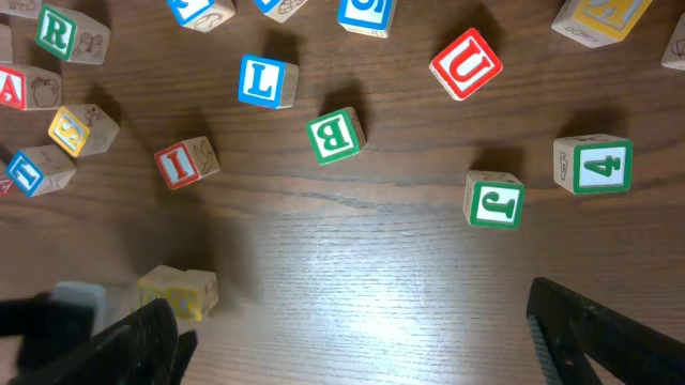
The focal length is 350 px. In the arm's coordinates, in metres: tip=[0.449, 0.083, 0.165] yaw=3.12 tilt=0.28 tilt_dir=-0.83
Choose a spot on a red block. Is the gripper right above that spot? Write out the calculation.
Red block: at (467, 64)
Spot straight below the gripper: (385, 187)
Error right in the image ≈ 0.046 m
Error up in the image ≈ 0.083 m
Image right, in the arm's axes = (cos(yaw), sin(yaw)) = (cos(3.12), sin(3.12)) = (-1.000, 0.022)
Image up, in the arm's axes = (-sin(yaw), cos(yaw)) = (-0.022, -1.000)
Move = error right · image right + error up · image up = 0.046 · (-1.000, 0.022) + 0.083 · (-0.022, -1.000) = (-0.048, -0.082) m
Goal = tip + move = (0.449, 0.083) + (-0.048, -0.082) = (0.401, 0.001) m
Length of the move = √((-0.048)² + (-0.082)²) = 0.095 m
Lined up (within 0.02 m)? 0.095 ≥ 0.02, so no
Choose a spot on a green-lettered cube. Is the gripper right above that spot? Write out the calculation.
Green-lettered cube: at (593, 156)
Spot straight below the gripper: (385, 187)
Error right in the image ≈ 0.121 m
Error up in the image ≈ 0.032 m
Image right, in the arm's axes = (cos(yaw), sin(yaw)) = (cos(3.12), sin(3.12)) = (-1.000, 0.022)
Image up, in the arm's axes = (-sin(yaw), cos(yaw)) = (-0.022, -1.000)
Move = error right · image right + error up · image up = 0.121 · (-1.000, 0.022) + 0.032 · (-0.022, -1.000) = (-0.122, -0.029) m
Goal = tip + move = (0.449, 0.083) + (-0.122, -0.029) = (0.327, 0.054) m
Length of the move = √((-0.122)² + (-0.029)²) = 0.125 m
Lined up (within 0.02 m)? 0.125 ≥ 0.02, so no
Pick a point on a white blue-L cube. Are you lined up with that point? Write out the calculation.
White blue-L cube: at (268, 86)
Spot straight below the gripper: (385, 187)
Error right in the image ≈ -0.077 m
Error up in the image ≈ 0.071 m
Image right, in the arm's axes = (cos(yaw), sin(yaw)) = (cos(3.12), sin(3.12)) = (-1.000, 0.022)
Image up, in the arm's axes = (-sin(yaw), cos(yaw)) = (-0.022, -1.000)
Move = error right · image right + error up · image up = -0.077 · (-1.000, 0.022) + 0.071 · (-0.022, -1.000) = (0.075, -0.073) m
Goal = tip + move = (0.449, 0.083) + (0.075, -0.073) = (0.524, 0.010) m
Length of the move = √(0.075² + (-0.073)²) = 0.105 m
Lined up (within 0.02 m)? 0.105 ≥ 0.02, so no
